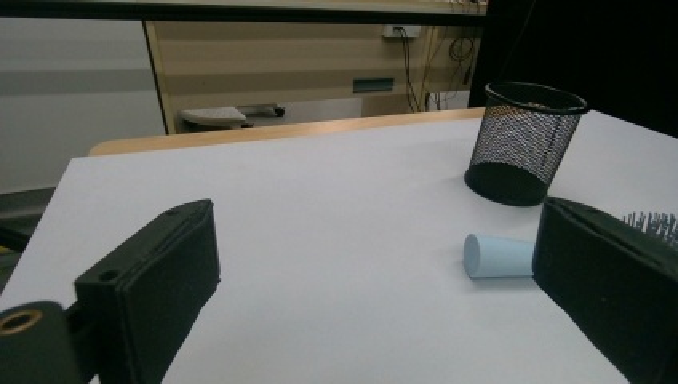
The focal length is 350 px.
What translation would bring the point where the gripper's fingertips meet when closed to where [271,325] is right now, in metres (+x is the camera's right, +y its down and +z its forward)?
(-0.050, 0.071, 0.091)

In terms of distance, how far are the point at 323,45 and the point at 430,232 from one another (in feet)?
4.324

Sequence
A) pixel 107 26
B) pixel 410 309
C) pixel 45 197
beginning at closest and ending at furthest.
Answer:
pixel 410 309 → pixel 107 26 → pixel 45 197

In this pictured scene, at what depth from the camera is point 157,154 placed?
0.383 m

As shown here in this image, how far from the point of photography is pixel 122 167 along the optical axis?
1.158 ft

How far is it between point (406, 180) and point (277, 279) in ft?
0.617

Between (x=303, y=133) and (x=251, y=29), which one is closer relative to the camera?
(x=303, y=133)

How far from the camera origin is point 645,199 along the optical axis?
1.186 feet

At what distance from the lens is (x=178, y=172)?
352mm

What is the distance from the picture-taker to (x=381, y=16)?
3.790 feet

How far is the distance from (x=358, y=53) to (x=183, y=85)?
28.84 inches

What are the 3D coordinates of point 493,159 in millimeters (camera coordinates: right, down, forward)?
(146, -31, 328)

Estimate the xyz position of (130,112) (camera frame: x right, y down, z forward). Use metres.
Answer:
(-0.759, -0.289, 1.251)

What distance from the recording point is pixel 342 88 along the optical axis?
5.163 ft

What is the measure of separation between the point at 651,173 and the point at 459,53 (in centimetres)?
145.3

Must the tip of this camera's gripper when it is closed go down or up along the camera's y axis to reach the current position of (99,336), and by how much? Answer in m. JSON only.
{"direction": "down", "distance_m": 0.017}

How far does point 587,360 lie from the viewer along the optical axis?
7.71 inches

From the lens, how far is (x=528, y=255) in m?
0.242

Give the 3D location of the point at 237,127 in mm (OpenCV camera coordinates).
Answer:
(-569, -363, 1933)

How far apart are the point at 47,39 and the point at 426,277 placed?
1370 millimetres

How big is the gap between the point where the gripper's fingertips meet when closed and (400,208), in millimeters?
211

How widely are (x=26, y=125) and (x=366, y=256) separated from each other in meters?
1.406

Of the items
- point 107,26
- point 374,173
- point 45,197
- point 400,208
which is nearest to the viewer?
point 400,208

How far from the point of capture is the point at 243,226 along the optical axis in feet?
0.931

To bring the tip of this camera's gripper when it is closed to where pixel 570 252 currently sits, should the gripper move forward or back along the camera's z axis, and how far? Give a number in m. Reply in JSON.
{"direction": "back", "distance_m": 0.033}

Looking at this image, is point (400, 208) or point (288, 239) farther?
point (400, 208)
